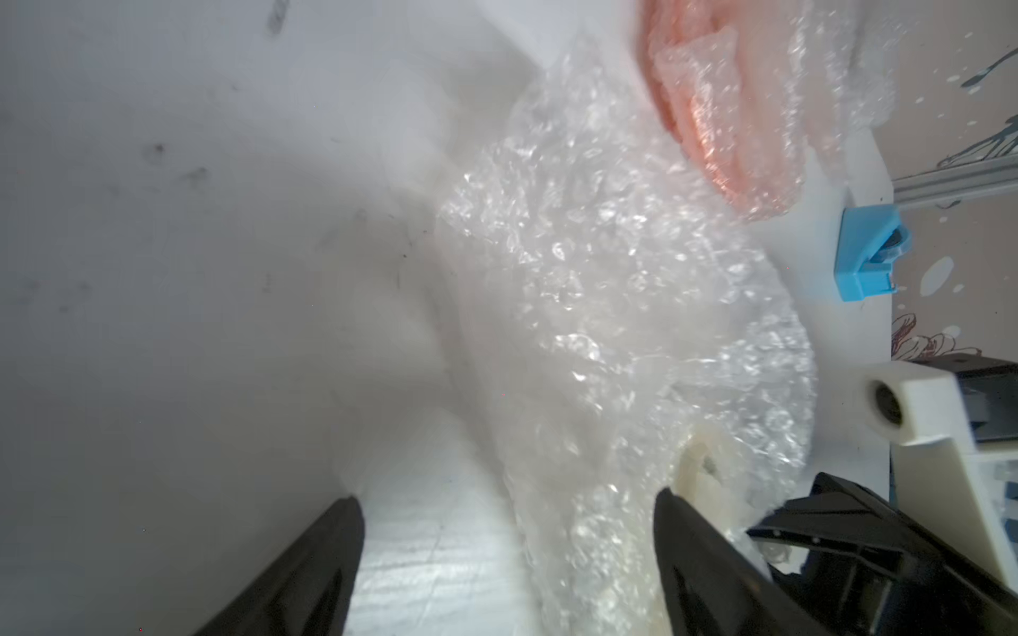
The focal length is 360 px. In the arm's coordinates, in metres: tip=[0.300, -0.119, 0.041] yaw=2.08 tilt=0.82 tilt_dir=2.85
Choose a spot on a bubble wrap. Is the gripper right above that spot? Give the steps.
Bubble wrap: pixel (769, 73)
Spot straight below the gripper: (455, 481)
Gap right in the picture ≈ 0.131 m
Gap up in the picture ≈ 0.157 m
Picture right, in the arm's axes = (cos(yaw), sin(yaw)) = (cos(2.08), sin(2.08)) = (-0.487, 0.873)
Picture up, in the arm's axes = (-sin(yaw), cos(yaw)) = (-0.873, -0.487)
Move = gap right * picture right + gap up * picture up = 0.131 * (-0.487, 0.873) + 0.157 * (-0.873, -0.487) = (-0.201, 0.038) m
New position = tip + move = (0.300, -0.119) + (-0.201, 0.038) = (0.099, -0.081) m
Distance to move = sqrt((-0.201)^2 + 0.038^2) = 0.205 m
Lined up (within 0.02 m)? 0.205 >= 0.02, so no
